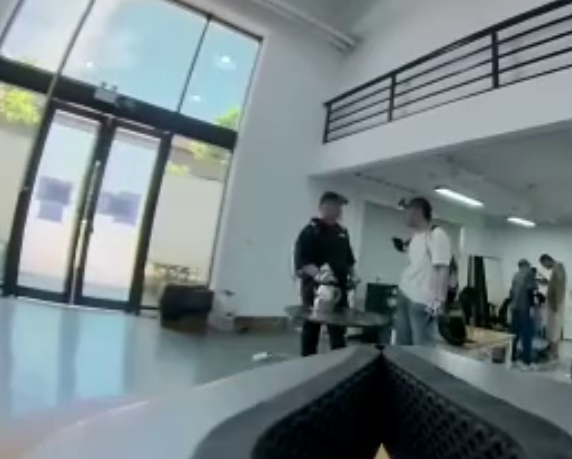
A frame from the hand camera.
1. How do the surface at <314, 1> and the surface at <70, 170> compare, which is closer to the camera? Tell me briefly.
Going with the surface at <70, 170>.
2. Quick one: the surface at <130, 324> or the surface at <208, 43>, which is farther out from the camera? Tell me briefly.
I think the surface at <208, 43>.
3. How far does the surface at <212, 203> lie from the point of view of this shot (m)? Tell me briefly.
Roughly 4.37m from the viewpoint.
4. which is deeper the surface at <417, 81> or the surface at <386, 34>
Tell me briefly.
The more distant is the surface at <386, 34>.
5. Using depth, how far is the surface at <208, 43> from the surface at <417, 81> (m)? Tell me briefly.
~2.82m
6. Roughly how far is the surface at <386, 34> from the surface at <314, 1> in the actual scene (m)? Tell me briefly.
Looks like 1.32m.
7. Work out how far the surface at <212, 203> is from the surface at <70, 170>. (Unit: m) Tell me briefly.
Approximately 1.71m.
